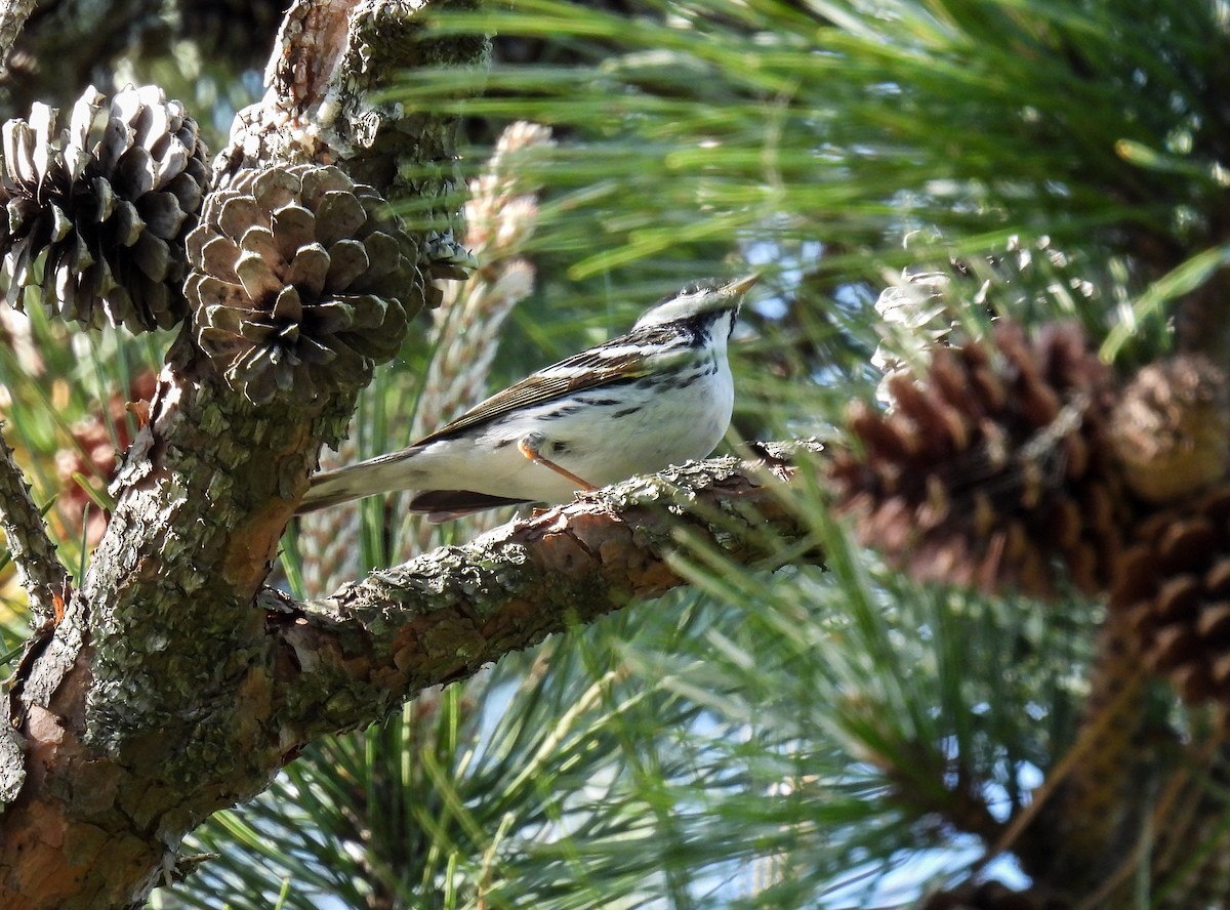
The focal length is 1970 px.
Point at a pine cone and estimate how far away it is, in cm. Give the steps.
Pixel: (992, 465)
Edges: (841, 506), (1103, 436)
Apparent span = √((1103 − 841)² + (506 − 436)²) = 271 px
True span ≈ 5.7 cm
Depth = focal length × true span / apparent span = 1970 × 5.7 / 271 = 41.4 cm
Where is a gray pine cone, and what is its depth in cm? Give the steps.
Pixel: (300, 283)
Edges: (283, 396), (318, 167)
Apparent span = √((318 − 283)² + (396 − 167)²) = 232 px
True span ≈ 6.5 cm
Depth = focal length × true span / apparent span = 1970 × 6.5 / 232 = 55.2 cm
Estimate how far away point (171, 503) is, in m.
0.569
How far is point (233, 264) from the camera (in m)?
0.551
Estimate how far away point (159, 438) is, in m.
0.575
